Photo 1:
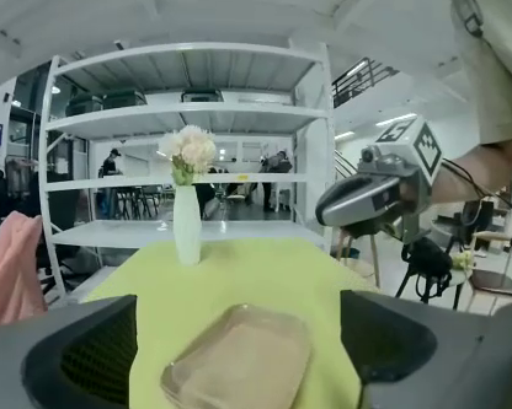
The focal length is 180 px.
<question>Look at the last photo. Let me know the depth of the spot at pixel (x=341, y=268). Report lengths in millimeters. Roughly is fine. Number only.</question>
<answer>457</answer>
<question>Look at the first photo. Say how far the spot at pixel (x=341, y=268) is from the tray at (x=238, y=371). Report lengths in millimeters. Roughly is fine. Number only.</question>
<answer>376</answer>
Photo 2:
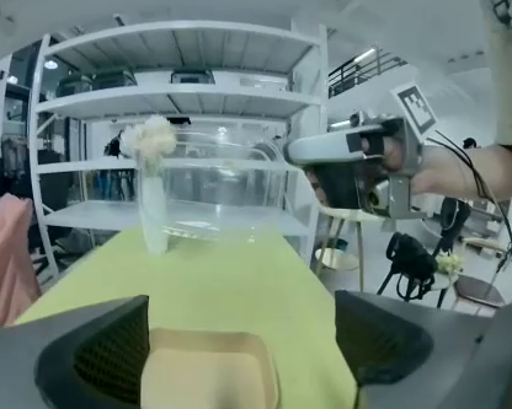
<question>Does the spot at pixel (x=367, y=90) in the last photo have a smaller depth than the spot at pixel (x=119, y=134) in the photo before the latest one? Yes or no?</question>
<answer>No</answer>
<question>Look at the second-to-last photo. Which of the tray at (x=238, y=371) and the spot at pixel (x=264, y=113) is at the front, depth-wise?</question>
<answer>tray at (x=238, y=371)</answer>
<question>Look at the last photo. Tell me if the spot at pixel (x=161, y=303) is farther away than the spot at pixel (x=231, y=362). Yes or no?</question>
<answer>Yes</answer>
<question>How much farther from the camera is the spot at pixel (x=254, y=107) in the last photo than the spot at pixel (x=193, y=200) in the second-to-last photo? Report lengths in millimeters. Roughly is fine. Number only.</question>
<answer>841</answer>
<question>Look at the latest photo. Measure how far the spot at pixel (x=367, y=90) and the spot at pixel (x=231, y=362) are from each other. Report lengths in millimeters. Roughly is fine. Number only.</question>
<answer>5550</answer>
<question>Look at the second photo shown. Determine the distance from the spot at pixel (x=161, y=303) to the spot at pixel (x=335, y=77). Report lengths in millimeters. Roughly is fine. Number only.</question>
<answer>6720</answer>
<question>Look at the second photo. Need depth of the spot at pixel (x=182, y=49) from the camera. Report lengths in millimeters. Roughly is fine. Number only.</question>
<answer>1077</answer>
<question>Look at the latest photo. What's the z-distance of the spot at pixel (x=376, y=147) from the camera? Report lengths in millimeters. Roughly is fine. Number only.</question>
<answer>174</answer>
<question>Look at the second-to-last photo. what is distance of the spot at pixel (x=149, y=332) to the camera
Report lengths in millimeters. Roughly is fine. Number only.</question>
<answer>219</answer>
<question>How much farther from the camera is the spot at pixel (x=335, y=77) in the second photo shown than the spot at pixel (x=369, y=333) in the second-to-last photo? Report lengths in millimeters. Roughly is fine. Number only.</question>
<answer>4833</answer>
